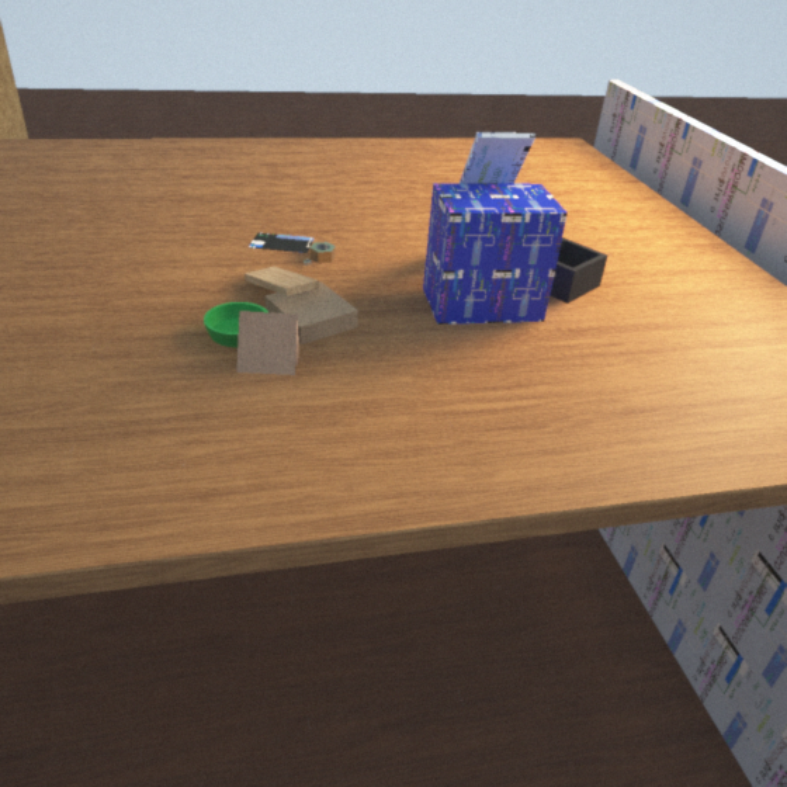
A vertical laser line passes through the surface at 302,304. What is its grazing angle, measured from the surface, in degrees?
90
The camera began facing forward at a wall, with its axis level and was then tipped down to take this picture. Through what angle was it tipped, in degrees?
36
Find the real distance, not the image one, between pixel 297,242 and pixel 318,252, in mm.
75
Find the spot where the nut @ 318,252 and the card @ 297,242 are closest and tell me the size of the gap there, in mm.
10
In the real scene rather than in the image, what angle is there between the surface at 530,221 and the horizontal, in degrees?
90
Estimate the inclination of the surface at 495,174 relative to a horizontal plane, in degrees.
57
